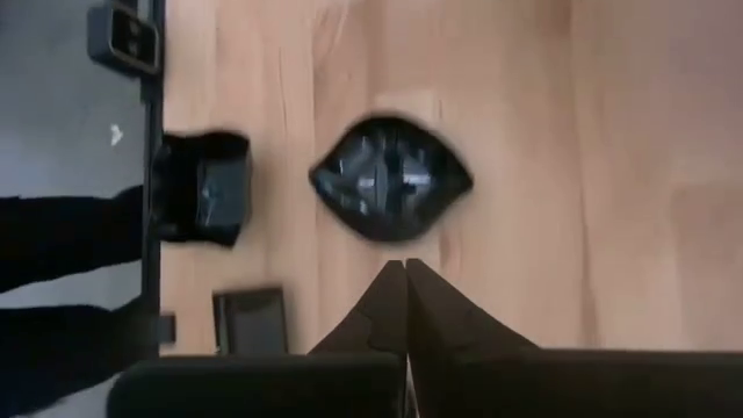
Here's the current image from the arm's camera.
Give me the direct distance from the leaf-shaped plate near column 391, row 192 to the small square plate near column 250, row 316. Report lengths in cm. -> about 14.5cm
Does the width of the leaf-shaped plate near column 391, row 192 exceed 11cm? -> nope
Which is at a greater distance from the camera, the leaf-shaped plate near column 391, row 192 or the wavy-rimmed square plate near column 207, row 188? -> the wavy-rimmed square plate
